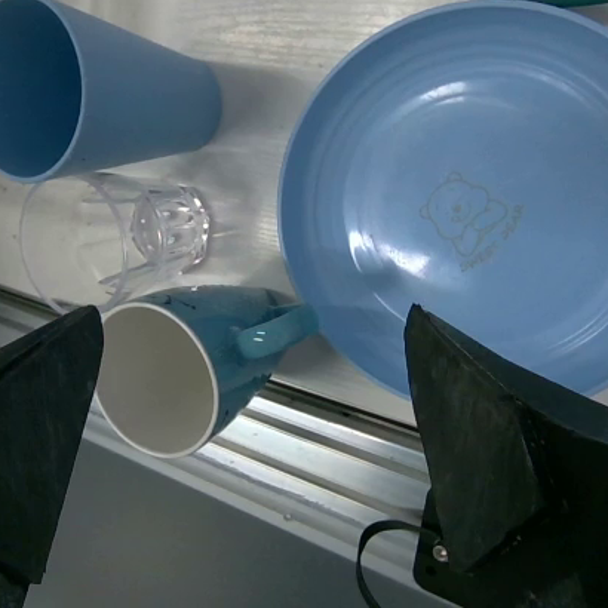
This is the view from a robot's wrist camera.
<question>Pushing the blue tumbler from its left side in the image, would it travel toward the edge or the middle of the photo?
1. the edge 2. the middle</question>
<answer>2</answer>
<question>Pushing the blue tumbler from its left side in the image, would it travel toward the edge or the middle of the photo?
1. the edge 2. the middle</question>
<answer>2</answer>
